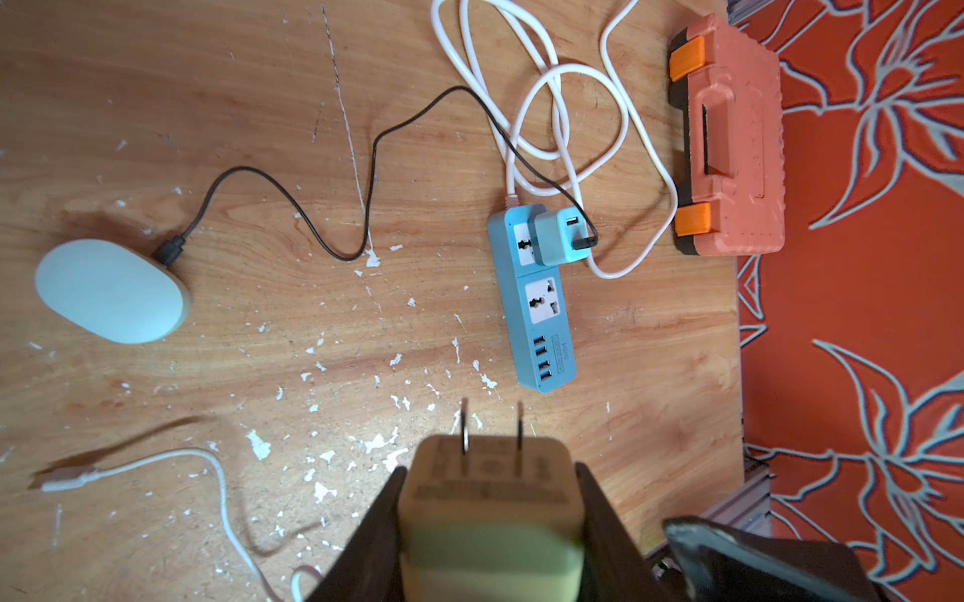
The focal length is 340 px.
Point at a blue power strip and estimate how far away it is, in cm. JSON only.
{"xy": [543, 312], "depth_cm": 30.6}
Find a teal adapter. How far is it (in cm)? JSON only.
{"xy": [558, 237], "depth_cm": 26.3}
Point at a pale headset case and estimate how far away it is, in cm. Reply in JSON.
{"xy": [111, 289], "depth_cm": 17.8}
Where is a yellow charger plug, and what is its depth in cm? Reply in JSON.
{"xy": [490, 500], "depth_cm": 7.2}
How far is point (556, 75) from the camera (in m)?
0.329
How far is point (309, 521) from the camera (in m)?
0.241
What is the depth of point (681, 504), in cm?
45.2
